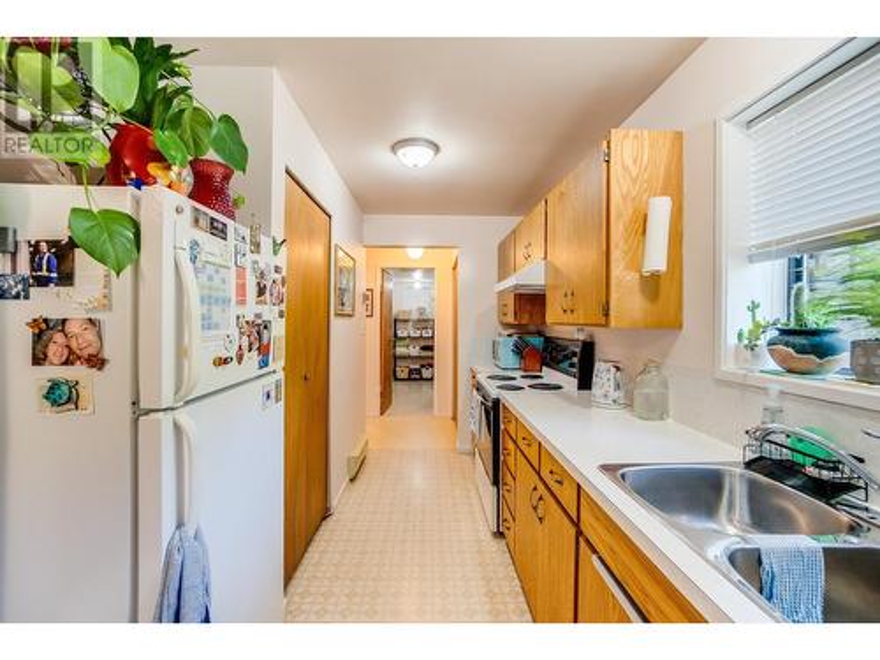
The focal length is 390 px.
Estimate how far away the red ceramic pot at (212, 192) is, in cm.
120.1
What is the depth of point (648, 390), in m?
1.685
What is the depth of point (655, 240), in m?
1.466
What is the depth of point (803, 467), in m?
1.032
